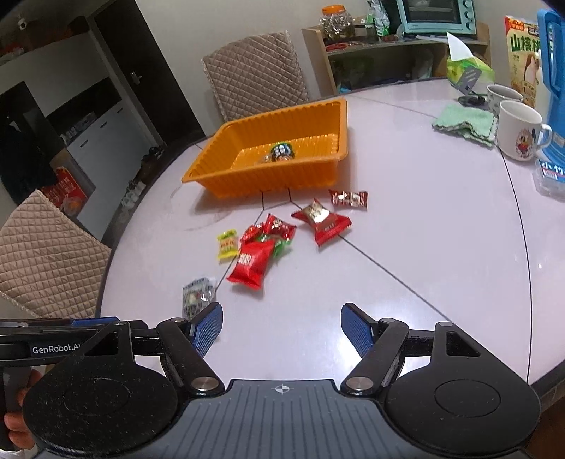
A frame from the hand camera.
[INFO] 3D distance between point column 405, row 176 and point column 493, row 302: 22.7 centimetres.
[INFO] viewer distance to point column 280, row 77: 106.7 centimetres.
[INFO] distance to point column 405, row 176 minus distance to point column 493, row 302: 15.2 centimetres.
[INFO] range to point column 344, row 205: 36.1 centimetres.
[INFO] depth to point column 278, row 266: 33.2 centimetres.
